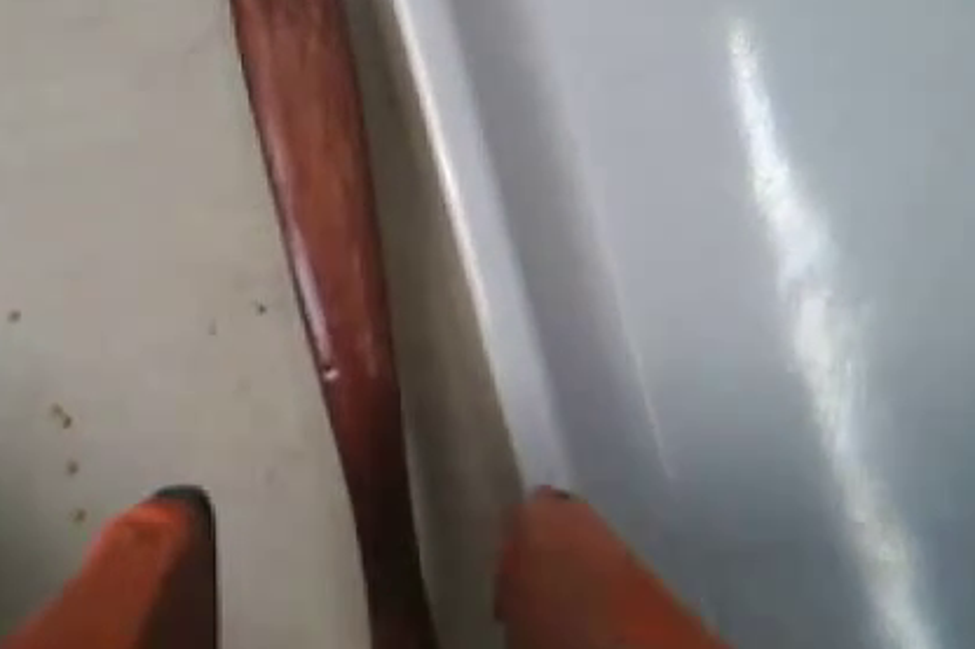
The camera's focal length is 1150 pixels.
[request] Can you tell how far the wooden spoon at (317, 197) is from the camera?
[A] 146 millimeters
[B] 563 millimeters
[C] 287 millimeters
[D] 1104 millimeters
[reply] A
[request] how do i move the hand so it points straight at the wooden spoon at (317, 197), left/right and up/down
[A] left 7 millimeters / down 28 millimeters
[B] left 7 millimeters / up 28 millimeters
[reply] B
